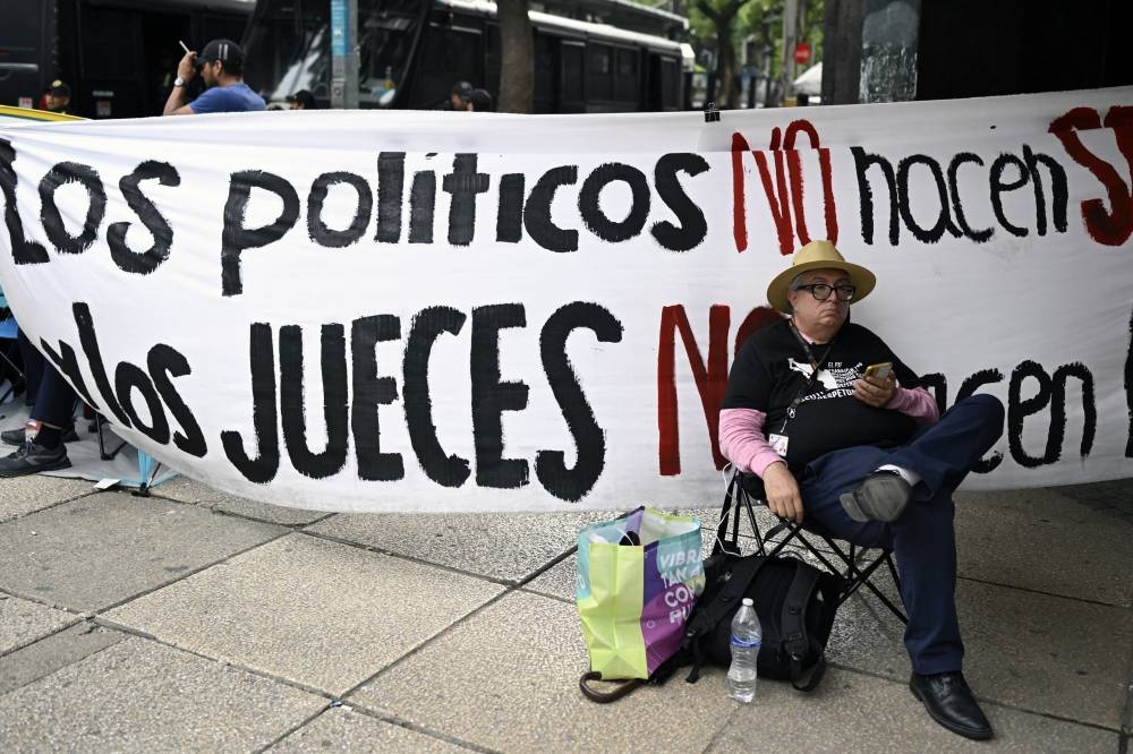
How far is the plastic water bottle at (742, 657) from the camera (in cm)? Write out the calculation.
Edge pixels: (748, 598), (741, 702)
Real size ≈ 30.2 cm
Size in the image = √((748 − 741)² + (702 − 598)²) = 104 px
Focal length ≈ 1190 px
Distance from the camera = focal length × real size / size in the image = 1190 × 30.2 / 104 = 345.6 cm
